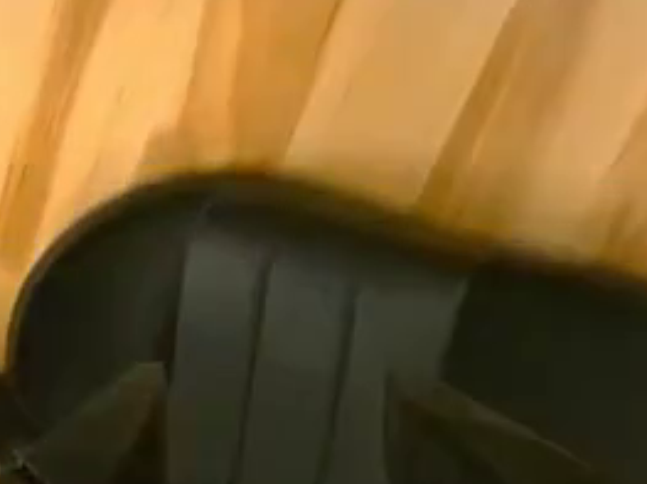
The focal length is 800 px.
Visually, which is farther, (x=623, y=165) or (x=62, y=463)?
(x=623, y=165)

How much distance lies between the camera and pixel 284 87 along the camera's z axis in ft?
0.838

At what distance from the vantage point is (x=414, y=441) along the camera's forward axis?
0.093m

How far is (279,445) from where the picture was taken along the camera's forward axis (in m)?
0.253

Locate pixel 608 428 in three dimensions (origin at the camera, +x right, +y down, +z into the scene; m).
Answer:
(0.083, 0.056, 0.250)

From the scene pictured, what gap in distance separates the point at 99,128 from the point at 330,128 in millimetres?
78

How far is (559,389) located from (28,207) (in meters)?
0.186

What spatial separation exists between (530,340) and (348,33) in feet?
0.351

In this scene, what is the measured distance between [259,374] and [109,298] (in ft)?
0.173

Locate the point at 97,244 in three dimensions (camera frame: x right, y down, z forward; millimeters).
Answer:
(-71, 1, 242)

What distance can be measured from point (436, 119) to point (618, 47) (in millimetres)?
54

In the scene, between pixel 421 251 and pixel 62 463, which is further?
pixel 421 251

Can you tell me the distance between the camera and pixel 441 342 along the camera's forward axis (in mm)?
241

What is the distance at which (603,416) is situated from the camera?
0.250 m

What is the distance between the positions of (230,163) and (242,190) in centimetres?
2.3

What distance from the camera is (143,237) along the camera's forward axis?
239mm

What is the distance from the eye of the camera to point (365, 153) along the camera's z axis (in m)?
0.259

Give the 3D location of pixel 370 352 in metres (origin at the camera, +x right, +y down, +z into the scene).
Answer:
(0.013, 0.033, 0.242)

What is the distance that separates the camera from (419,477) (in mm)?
92

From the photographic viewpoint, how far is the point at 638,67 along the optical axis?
9.65 inches

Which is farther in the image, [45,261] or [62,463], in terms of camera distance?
[45,261]
